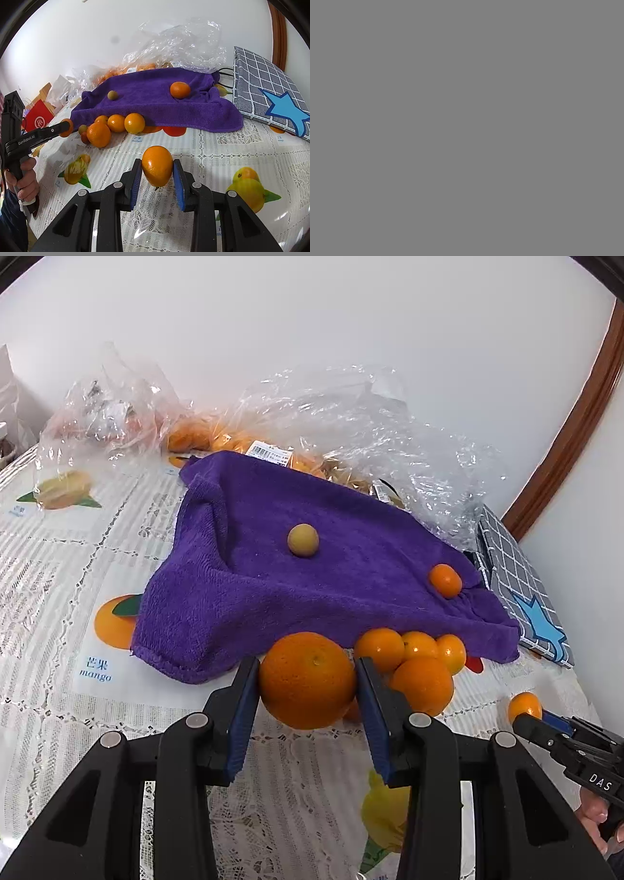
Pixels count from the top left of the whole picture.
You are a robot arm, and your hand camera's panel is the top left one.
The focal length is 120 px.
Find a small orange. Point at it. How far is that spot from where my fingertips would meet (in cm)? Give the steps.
Where the fingertips would meet: at (158, 164), depth ≈ 12.9 cm
Small orange: at (157, 167), depth ≈ 10.4 cm
Ahead = object depth - fingertip depth = 10.4 - 12.9 = -2.5 cm
Right of the fingertips ≈ -0.1 cm
Down from the fingertips ≈ -0.5 cm
Distance = √(ahead² + right² + down²) = √((-2.5)² + (-0.1)² + (-0.5)²) = 2.6 cm
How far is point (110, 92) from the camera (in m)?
0.29
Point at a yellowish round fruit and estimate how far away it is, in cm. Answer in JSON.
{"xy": [112, 95], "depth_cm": 28.7}
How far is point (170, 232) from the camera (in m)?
0.09
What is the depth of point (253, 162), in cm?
11.6
